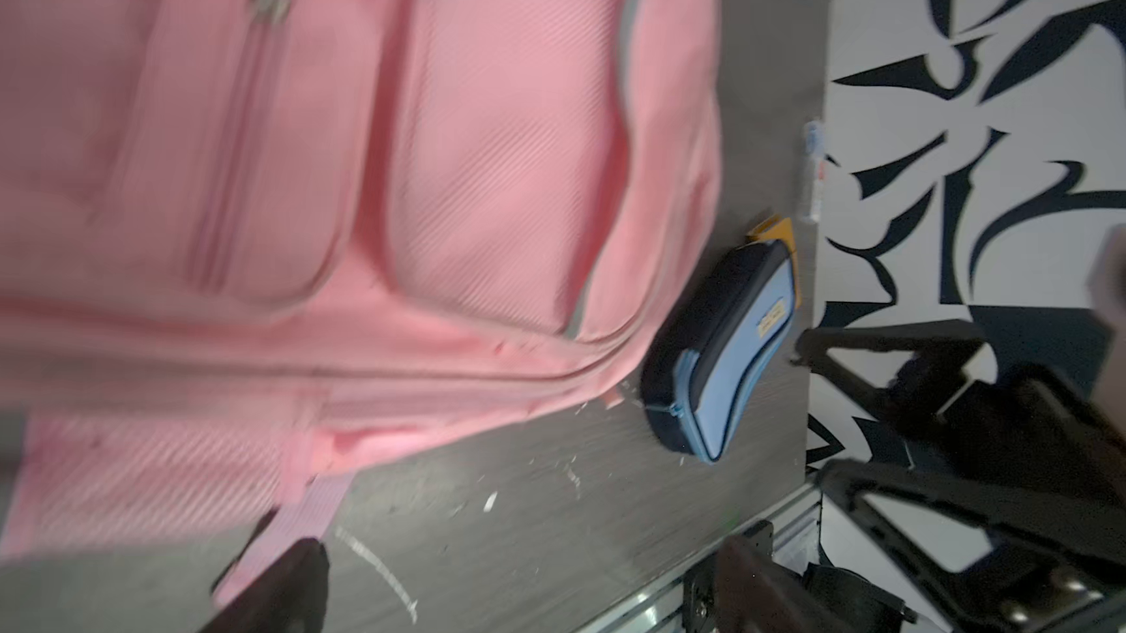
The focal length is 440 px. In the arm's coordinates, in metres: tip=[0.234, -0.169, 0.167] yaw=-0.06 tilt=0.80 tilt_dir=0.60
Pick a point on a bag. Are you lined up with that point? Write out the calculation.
Bag: pixel (280, 177)
Where the gripper would land, going straight down: (352, 455)
Gap right in the image ≈ -0.027 m
Gap up in the image ≈ 0.091 m
Image right, in the arm's axes = (cos(yaw), sin(yaw)) = (cos(-0.06), sin(-0.06)) = (0.998, -0.060)
Image up, in the arm's axes = (-sin(yaw), cos(yaw)) = (0.060, 0.998)
Move = gap right * image right + gap up * image up = -0.027 * (0.998, -0.060) + 0.091 * (0.060, 0.998) = (-0.021, 0.092) m
New position = tip + move = (0.234, -0.169) + (-0.021, 0.092) = (0.213, -0.077) m
Length of the move = sqrt((-0.021)^2 + 0.092^2) = 0.094 m
Lined up (within 0.02 m)? 0.094 >= 0.02, so no
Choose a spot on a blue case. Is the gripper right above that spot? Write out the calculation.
Blue case: pixel (720, 360)
Where the gripper would land, going straight down: (352, 455)
Gap right in the image ≈ 0.321 m
Gap up in the image ≈ 0.011 m
Image right, in the arm's axes = (cos(yaw), sin(yaw)) = (cos(-0.06), sin(-0.06)) = (0.998, -0.060)
Image up, in the arm's axes = (-sin(yaw), cos(yaw)) = (0.060, 0.998)
Move = gap right * image right + gap up * image up = 0.321 * (0.998, -0.060) + 0.011 * (0.060, 0.998) = (0.321, -0.008) m
New position = tip + move = (0.234, -0.169) + (0.321, -0.008) = (0.555, -0.177) m
Length of the move = sqrt(0.321^2 + (-0.008)^2) = 0.321 m
Lined up (within 0.02 m)? 0.321 >= 0.02, so no
